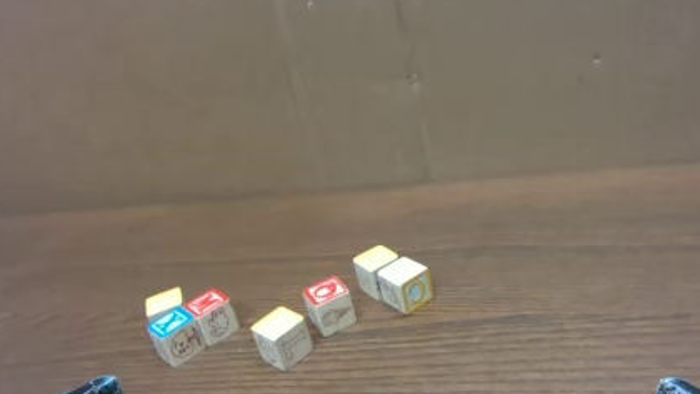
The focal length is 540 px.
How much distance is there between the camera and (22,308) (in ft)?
1.95

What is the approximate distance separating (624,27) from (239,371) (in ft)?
1.54

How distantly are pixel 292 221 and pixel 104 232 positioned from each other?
0.927ft

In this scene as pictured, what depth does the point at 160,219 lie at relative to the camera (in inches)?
29.28

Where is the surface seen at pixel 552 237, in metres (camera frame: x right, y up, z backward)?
(0.182, -0.037, -0.475)

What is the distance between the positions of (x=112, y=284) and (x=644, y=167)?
1.916 feet

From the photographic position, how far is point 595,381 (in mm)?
316

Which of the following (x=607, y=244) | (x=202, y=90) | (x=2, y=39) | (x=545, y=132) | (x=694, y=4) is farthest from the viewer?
(x=2, y=39)

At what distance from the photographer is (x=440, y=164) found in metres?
0.64

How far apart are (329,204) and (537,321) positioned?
332mm

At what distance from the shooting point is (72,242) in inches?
29.15

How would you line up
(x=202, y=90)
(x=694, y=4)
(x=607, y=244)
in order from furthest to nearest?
(x=202, y=90) → (x=694, y=4) → (x=607, y=244)

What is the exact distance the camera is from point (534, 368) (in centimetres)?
34.0

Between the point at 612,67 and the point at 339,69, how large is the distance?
29.4 centimetres

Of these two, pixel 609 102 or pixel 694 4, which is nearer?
pixel 694 4

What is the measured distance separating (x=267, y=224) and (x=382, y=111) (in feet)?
0.62

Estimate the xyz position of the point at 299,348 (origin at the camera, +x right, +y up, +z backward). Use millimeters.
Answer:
(-37, -111, -399)

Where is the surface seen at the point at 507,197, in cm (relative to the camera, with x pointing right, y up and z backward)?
(16.8, -0.1, -56.7)

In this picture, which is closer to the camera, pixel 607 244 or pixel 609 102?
pixel 607 244

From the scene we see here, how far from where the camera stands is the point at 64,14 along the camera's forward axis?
0.73 m

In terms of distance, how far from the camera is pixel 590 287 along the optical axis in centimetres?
39.8

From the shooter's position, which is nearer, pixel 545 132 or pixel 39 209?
pixel 545 132

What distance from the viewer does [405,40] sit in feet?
1.93
